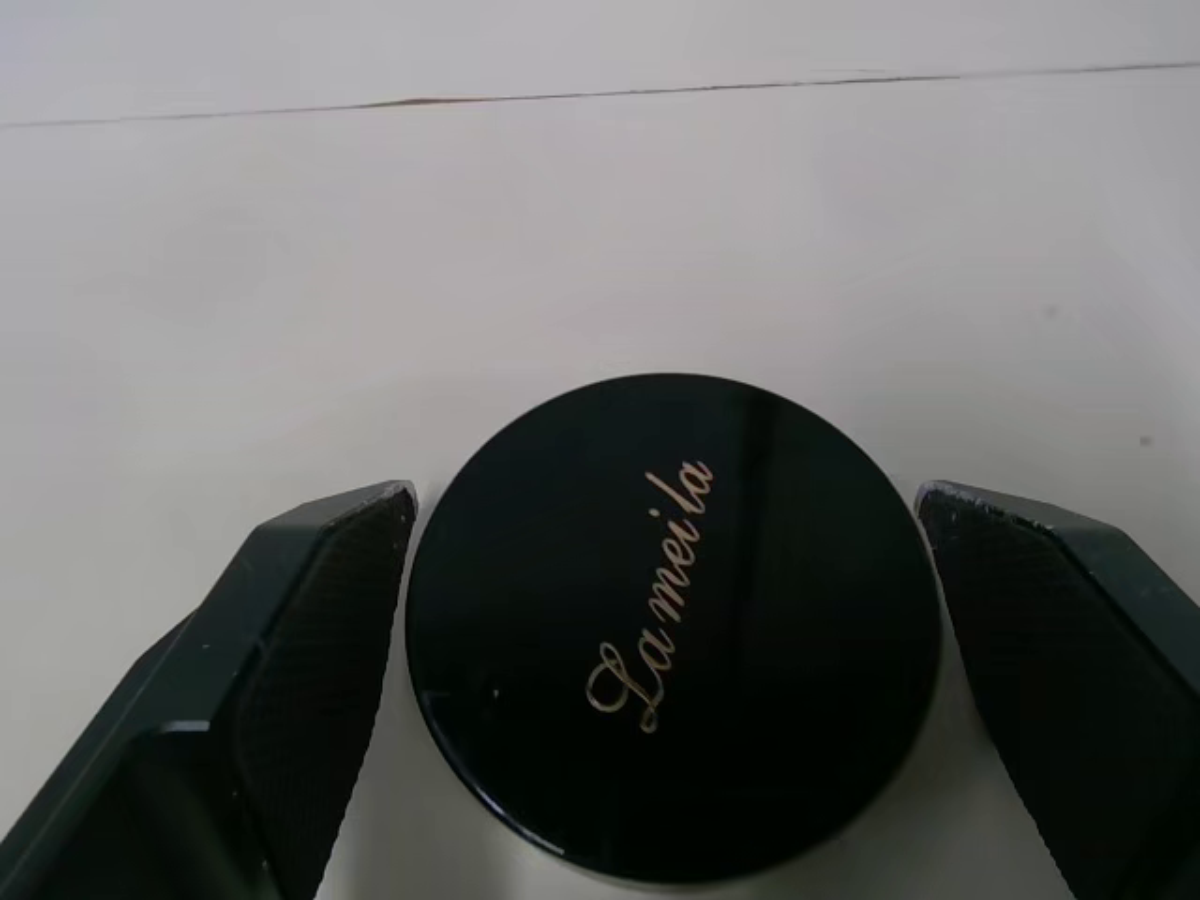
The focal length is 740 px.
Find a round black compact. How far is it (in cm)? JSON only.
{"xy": [677, 623], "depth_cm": 7.6}
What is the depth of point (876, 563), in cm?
8.1
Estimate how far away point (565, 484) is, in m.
0.085
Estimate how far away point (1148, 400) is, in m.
0.120
